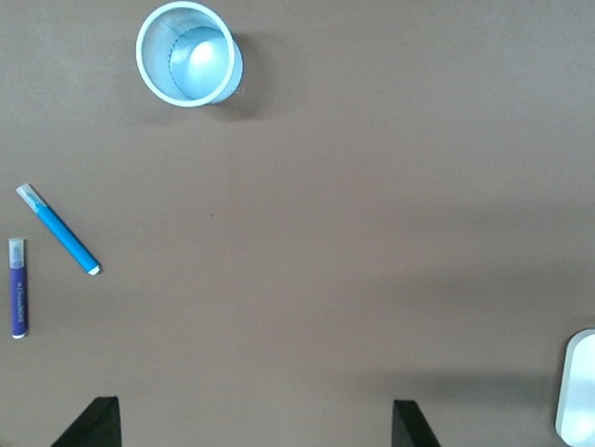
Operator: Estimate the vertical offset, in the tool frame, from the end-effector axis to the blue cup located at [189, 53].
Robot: up by 22.4 cm
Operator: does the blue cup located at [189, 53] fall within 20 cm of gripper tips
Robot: no
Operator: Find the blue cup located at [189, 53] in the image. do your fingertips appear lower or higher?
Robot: lower
